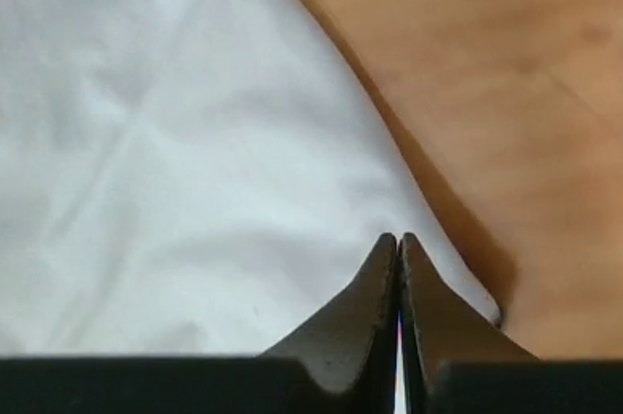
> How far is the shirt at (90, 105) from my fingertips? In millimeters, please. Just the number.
229
